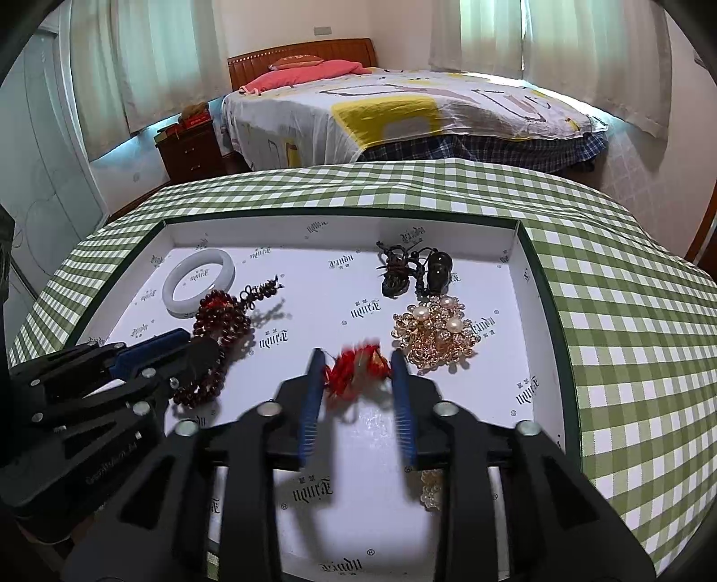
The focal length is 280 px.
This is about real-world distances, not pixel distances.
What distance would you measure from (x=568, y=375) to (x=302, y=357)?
13.7cm

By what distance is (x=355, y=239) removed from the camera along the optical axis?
205 millimetres

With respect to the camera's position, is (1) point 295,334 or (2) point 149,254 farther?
(2) point 149,254

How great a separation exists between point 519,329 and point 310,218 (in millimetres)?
164

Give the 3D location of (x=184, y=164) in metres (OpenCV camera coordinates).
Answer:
(-1.279, -0.916, 1.593)

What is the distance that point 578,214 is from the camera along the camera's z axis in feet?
0.811

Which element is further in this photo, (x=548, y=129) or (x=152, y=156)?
(x=152, y=156)

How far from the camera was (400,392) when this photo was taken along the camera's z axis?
0.091 m

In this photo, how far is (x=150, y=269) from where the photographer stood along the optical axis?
8.70 inches

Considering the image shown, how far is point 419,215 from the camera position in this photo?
0.183 meters

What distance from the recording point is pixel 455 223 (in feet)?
0.586

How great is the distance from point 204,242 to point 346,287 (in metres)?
0.160

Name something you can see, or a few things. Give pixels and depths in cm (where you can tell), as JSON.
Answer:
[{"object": "dark corded pendant", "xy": [412, 269], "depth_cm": 18.1}, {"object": "checked cloth", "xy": [628, 336]}]

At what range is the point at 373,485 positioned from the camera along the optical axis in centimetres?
10.0

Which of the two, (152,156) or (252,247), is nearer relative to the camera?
(252,247)

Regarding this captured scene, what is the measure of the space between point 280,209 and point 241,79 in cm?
233.0

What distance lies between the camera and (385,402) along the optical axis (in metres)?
0.128

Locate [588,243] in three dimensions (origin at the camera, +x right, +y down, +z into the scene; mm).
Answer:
(216, -43, 191)
